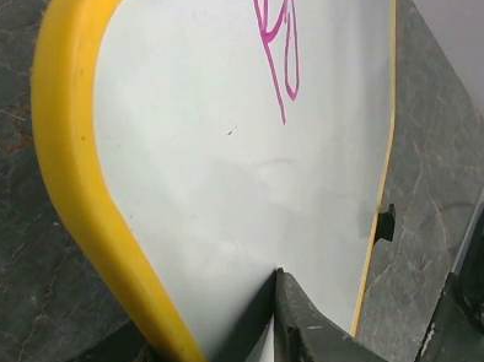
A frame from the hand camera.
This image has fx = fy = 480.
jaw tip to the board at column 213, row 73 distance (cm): 7
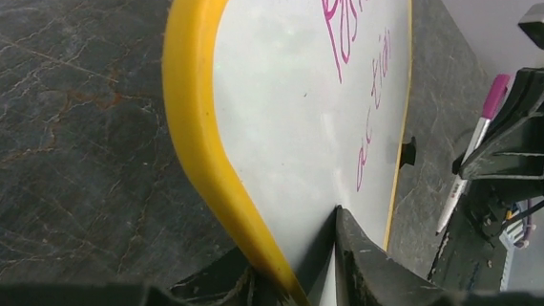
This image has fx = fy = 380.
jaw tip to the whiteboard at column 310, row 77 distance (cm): 6
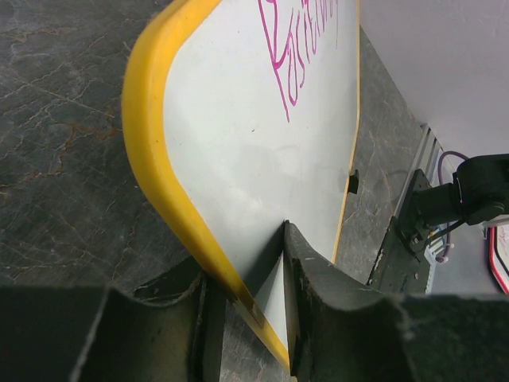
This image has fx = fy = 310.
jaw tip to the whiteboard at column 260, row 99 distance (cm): 7
